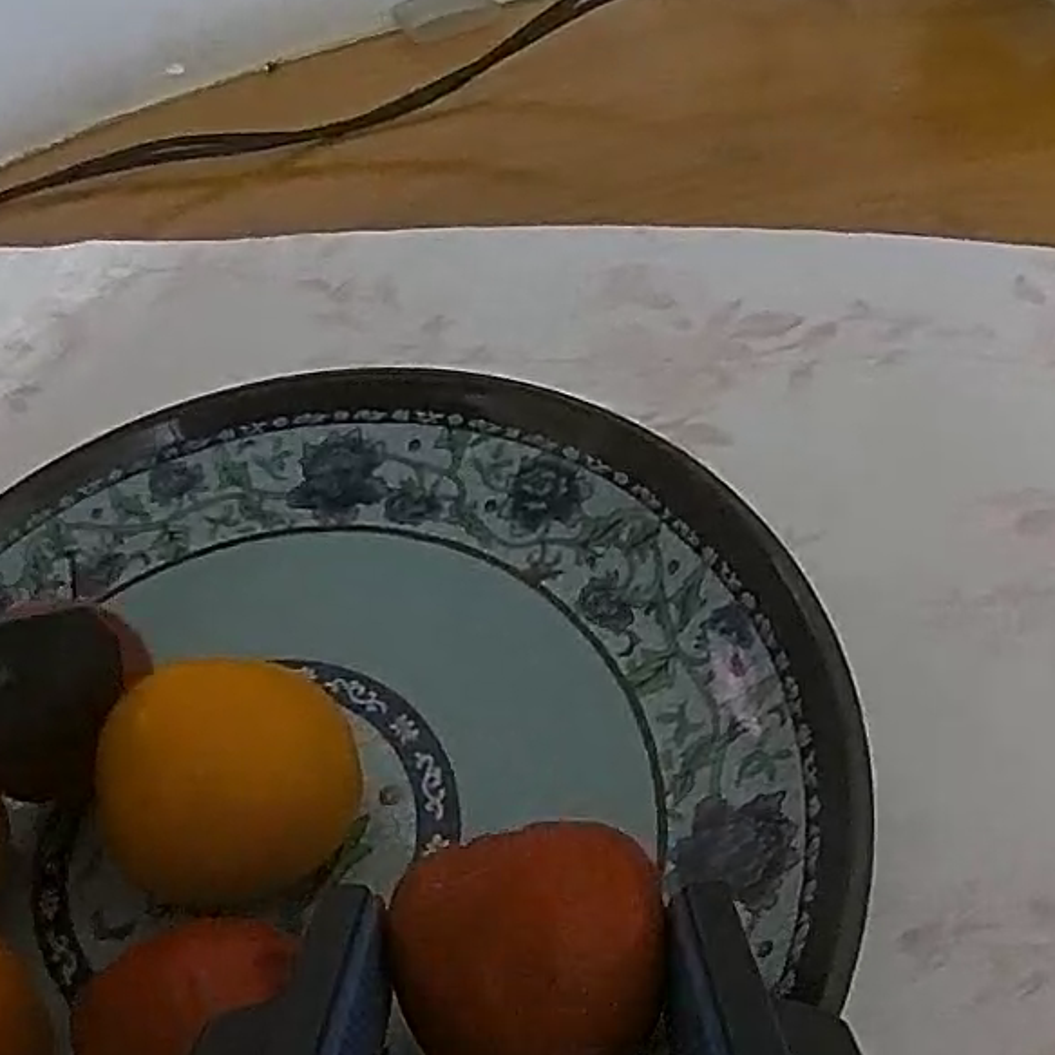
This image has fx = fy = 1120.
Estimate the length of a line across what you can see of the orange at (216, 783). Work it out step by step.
True size ≈ 3.5 cm
Edges: (96, 783), (362, 783)
Size in the image = 362 - 96 = 266 px
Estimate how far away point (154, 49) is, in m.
0.386
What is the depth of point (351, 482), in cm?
19.8
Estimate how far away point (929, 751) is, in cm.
15.3
